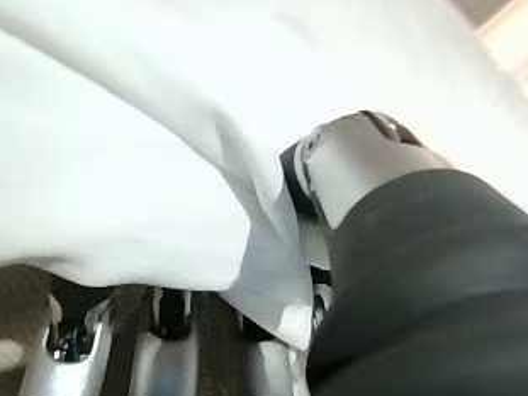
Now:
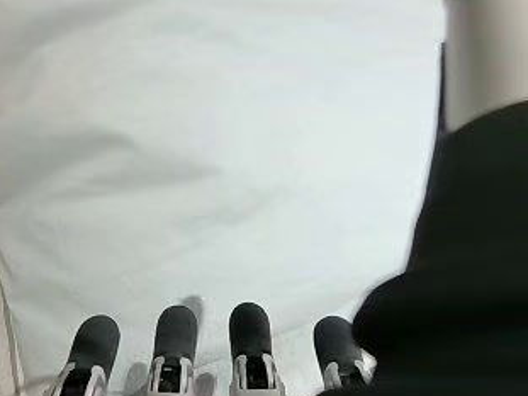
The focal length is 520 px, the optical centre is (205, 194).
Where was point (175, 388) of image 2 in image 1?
on the gripper
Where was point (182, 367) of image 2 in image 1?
on the gripper
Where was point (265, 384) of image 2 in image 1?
on the gripper
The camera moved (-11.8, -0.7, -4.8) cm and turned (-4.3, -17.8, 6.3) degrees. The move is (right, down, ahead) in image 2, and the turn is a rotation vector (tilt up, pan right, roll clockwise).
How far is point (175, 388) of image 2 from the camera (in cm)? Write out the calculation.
Same point in image 1: it moves with the camera, so can't triangulate
Depth ≈ 10.7 cm
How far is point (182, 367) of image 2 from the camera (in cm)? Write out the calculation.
Same point in image 1: it moves with the camera, so can't triangulate
Depth ≈ 11.3 cm
